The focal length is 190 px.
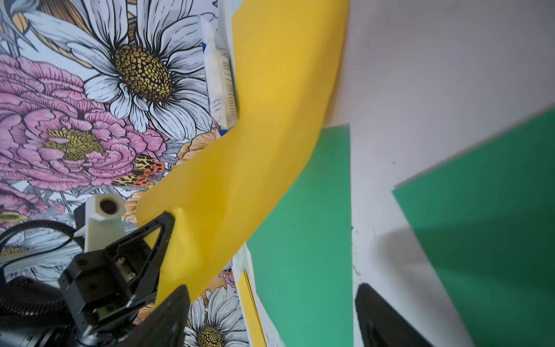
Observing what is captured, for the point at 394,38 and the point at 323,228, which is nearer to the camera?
the point at 394,38

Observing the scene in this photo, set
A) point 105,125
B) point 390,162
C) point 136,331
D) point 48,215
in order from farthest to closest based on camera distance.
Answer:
1. point 48,215
2. point 105,125
3. point 390,162
4. point 136,331

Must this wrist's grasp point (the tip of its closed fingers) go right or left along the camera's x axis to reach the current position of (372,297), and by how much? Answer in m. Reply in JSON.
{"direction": "right", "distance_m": 0.041}

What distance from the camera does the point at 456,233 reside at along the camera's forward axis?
7.4 centimetres

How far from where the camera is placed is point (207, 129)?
0.508m

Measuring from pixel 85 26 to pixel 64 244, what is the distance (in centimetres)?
76.6

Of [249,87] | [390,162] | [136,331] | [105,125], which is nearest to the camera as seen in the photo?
[136,331]

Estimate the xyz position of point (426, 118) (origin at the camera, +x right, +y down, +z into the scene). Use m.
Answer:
(0.061, -0.023, 0.076)

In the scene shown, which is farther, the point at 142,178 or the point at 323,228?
the point at 142,178

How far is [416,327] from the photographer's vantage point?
0.316ft

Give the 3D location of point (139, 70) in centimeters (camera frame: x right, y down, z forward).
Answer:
(-23.3, -18.1, 33.9)

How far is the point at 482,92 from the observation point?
6.1 centimetres

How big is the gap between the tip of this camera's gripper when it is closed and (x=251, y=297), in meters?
0.450

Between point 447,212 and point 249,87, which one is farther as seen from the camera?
point 249,87

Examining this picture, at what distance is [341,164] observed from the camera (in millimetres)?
124

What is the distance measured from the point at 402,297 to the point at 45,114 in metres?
0.554

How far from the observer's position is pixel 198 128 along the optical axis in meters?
0.497

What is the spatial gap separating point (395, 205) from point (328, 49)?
0.088m

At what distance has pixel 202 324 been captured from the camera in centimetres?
70.5

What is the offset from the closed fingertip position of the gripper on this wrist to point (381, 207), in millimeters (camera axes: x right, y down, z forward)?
(57, -38, 8)

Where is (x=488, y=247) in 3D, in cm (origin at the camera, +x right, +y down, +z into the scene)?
(7.4, 2.1, 6.7)

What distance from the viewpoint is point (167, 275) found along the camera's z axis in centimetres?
19.9

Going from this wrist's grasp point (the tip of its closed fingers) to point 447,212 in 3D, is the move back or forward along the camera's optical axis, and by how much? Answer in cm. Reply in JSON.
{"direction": "back", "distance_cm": 2.0}

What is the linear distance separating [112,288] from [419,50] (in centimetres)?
29.6

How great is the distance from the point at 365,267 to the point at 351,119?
0.084m

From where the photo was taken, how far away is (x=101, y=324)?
0.178 m

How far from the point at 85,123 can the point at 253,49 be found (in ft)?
1.289
